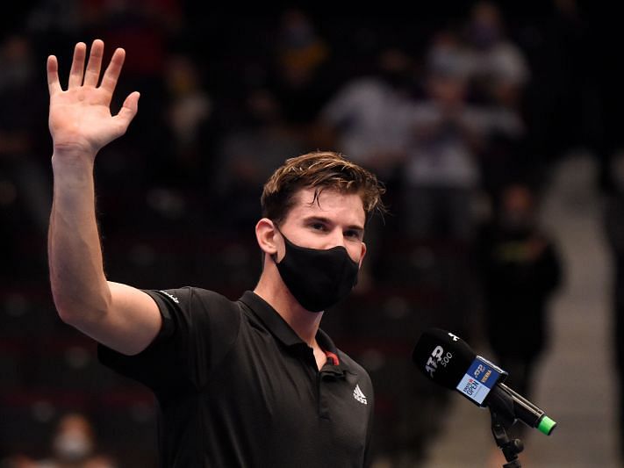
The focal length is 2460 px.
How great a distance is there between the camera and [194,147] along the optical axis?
2193 centimetres

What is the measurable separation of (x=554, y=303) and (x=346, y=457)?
48.2 feet

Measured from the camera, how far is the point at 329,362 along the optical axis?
6.15 meters

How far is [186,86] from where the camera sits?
2261 centimetres

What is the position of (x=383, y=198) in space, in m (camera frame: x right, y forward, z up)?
(0.56, 19.23, 0.28)

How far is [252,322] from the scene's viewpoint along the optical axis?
5950 millimetres

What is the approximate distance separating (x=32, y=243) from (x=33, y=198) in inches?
23.3

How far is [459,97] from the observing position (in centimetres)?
1925

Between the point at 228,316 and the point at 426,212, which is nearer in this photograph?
the point at 228,316

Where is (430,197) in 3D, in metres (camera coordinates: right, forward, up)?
(0.92, 19.03, 0.29)

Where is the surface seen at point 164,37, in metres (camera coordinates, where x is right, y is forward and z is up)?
(-1.44, 24.07, 1.92)

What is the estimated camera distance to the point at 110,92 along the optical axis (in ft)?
17.5

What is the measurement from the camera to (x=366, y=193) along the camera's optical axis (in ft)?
20.3

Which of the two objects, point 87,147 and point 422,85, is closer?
point 87,147

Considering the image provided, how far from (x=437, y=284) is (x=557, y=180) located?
251 inches

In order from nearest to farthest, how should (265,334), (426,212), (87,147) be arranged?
(87,147) < (265,334) < (426,212)

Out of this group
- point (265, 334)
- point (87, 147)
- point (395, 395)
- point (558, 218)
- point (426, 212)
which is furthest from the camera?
point (558, 218)

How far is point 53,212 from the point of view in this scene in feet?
16.4

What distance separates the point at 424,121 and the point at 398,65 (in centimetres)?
142

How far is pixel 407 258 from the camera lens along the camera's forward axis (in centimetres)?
1834

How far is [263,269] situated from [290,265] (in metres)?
0.34

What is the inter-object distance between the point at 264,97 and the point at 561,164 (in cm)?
517

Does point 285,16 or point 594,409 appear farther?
point 285,16
